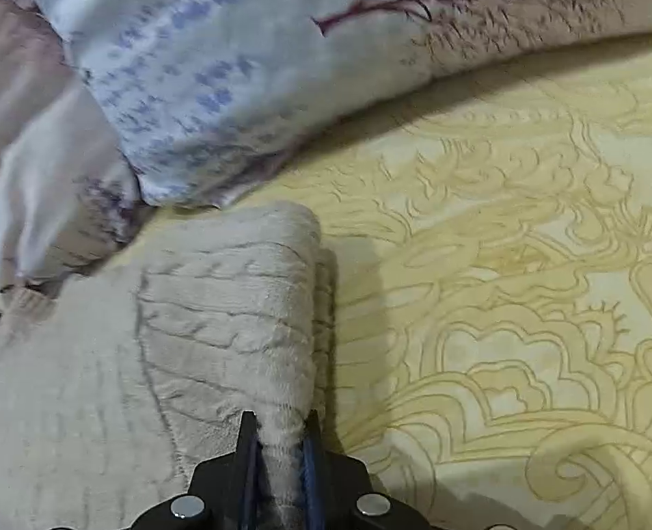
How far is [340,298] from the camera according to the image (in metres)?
0.157

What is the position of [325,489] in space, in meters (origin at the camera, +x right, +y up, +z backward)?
(0.001, -0.046, -0.078)

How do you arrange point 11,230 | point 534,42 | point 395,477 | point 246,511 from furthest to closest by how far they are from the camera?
1. point 11,230
2. point 534,42
3. point 395,477
4. point 246,511

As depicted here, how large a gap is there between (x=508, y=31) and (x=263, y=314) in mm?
147

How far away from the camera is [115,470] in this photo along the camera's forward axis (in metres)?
0.105

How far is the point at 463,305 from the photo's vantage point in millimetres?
131

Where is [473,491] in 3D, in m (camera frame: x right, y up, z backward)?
(0.043, -0.060, -0.099)

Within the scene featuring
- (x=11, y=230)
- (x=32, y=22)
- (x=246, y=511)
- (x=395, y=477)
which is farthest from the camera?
(x=11, y=230)

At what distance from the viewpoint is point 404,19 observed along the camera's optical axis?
141 mm

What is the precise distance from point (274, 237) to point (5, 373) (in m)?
0.199

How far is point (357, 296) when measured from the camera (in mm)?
154

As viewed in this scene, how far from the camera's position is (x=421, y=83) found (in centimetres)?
17.4

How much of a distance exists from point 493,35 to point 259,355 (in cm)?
15.3

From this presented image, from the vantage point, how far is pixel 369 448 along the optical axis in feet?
0.399

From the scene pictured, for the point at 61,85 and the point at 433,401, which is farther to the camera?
the point at 61,85

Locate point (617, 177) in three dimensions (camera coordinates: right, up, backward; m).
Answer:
(0.103, 0.034, -0.120)

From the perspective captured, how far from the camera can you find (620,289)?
0.104 m

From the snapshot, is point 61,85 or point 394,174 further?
point 61,85

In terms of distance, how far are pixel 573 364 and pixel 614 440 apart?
25 millimetres

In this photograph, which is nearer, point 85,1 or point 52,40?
point 85,1

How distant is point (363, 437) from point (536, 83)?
0.161m

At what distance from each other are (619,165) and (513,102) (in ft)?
0.180

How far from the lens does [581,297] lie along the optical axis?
0.111m
